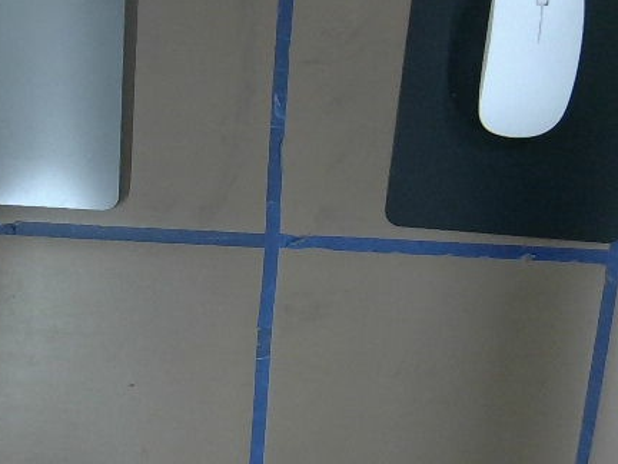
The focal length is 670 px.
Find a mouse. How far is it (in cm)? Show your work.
Position in the image: (532, 45)
Edges: (487, 39), (580, 54)
Apparent size = sqrt((580 - 487)^2 + (54 - 39)^2) = 94 px
True size: about 6.0 cm
Depth = focal length * true size / apparent size = 670 * 6.0 / 94 = 42.8 cm
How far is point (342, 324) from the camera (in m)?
0.471
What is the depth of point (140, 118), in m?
0.448
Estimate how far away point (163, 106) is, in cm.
44.6
